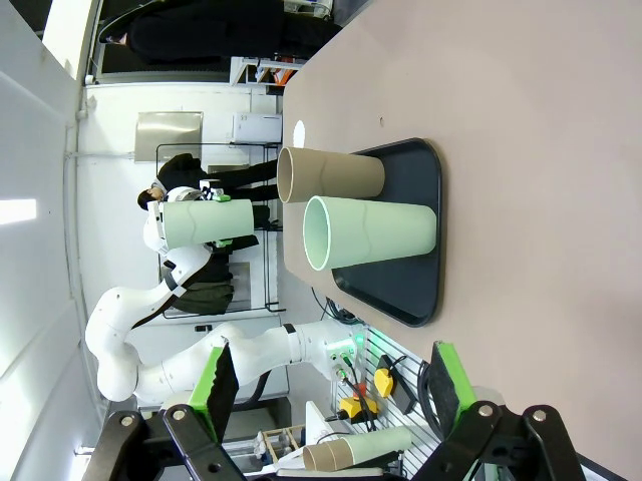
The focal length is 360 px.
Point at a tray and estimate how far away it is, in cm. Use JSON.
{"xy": [402, 288], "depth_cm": 54.1}
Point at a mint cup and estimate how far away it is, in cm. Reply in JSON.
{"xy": [346, 230], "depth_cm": 39.2}
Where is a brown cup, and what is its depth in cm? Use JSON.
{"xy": [308, 172], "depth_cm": 50.7}
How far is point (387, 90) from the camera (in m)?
0.542
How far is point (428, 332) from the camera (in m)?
0.481
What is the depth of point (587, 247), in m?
0.261
